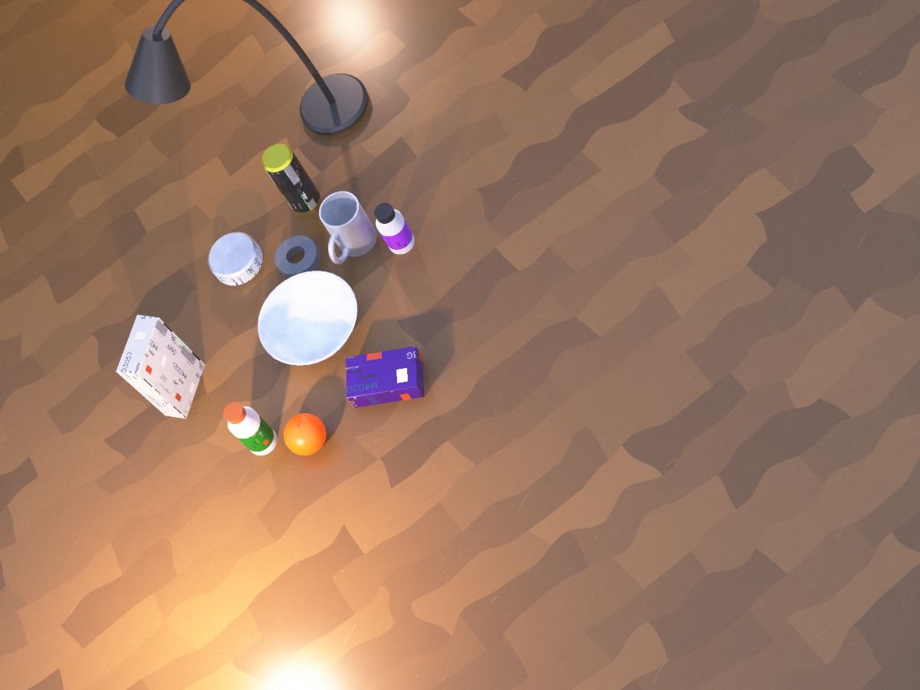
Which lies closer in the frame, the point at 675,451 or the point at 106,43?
the point at 675,451

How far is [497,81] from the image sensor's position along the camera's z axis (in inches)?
93.40

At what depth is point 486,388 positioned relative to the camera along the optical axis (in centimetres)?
213.1

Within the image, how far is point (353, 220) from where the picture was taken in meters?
2.214

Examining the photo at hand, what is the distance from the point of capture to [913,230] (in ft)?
6.777

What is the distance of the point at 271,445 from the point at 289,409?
6.7cm

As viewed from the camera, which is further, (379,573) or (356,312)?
(356,312)

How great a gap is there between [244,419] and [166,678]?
386 mm

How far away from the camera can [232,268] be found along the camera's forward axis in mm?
2302

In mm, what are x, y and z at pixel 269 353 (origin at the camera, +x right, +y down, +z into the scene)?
(-292, 14, 2198)

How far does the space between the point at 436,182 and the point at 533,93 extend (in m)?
0.219

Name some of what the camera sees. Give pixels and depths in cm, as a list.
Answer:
- mug (346, 226): 221.5 cm

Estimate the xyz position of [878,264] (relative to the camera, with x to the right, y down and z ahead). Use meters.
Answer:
(0.601, -0.115, 2.056)

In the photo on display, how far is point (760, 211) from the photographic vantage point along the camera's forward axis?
7.028 feet

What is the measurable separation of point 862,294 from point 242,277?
0.962m

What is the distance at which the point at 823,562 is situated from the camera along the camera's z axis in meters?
1.892

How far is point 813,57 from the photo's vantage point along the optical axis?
2236 millimetres

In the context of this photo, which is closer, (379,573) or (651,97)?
(379,573)
